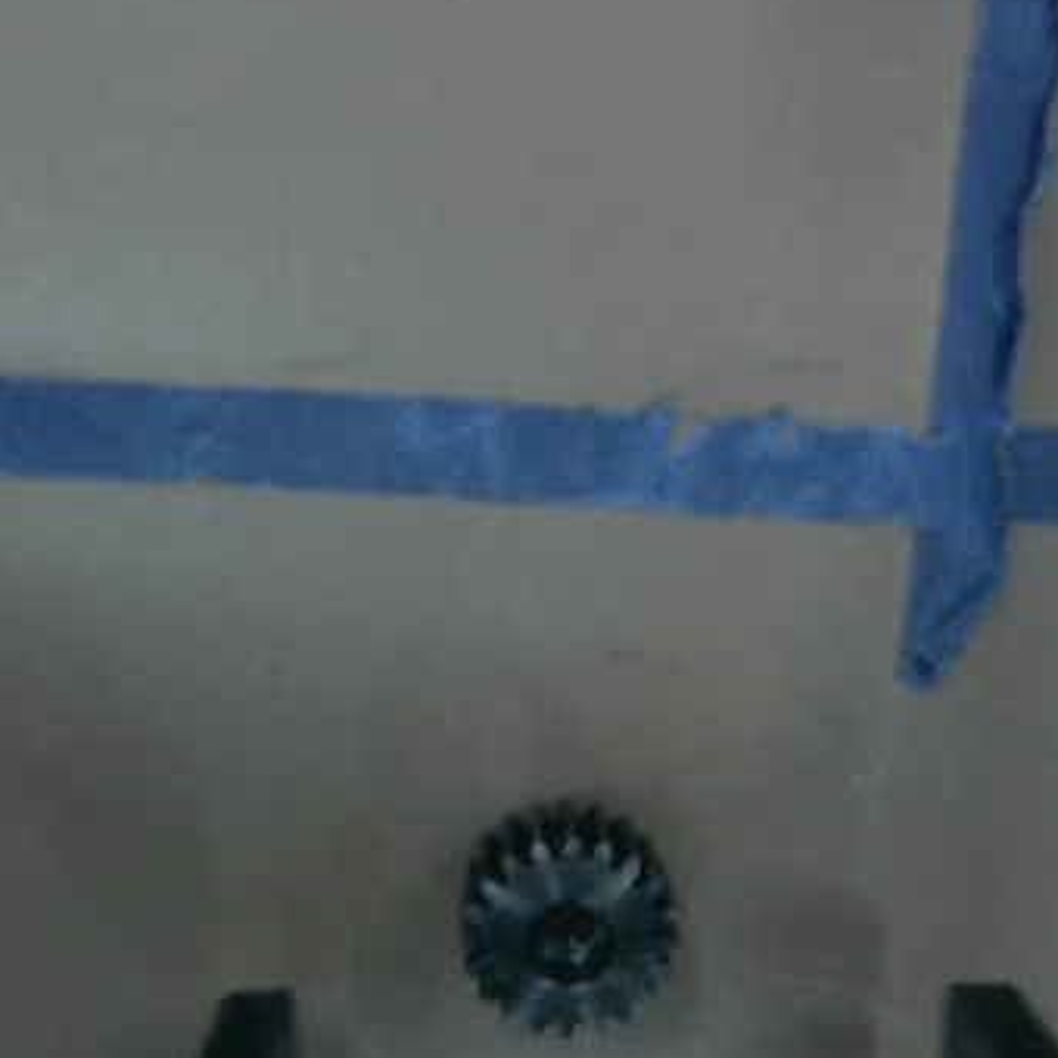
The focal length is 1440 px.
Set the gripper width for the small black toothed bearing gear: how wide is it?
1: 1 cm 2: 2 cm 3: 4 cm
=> 2
